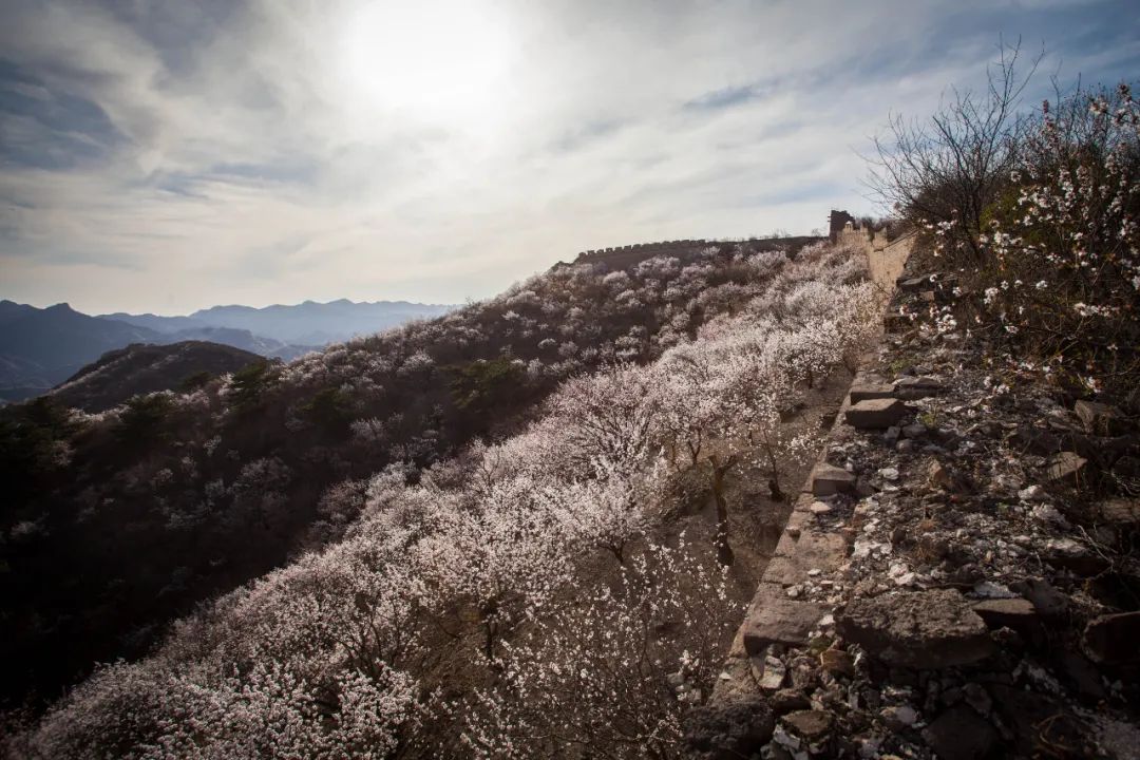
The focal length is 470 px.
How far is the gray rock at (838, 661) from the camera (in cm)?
297.1
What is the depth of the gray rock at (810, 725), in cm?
272.1
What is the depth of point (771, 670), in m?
3.211
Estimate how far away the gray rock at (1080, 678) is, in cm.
247.9
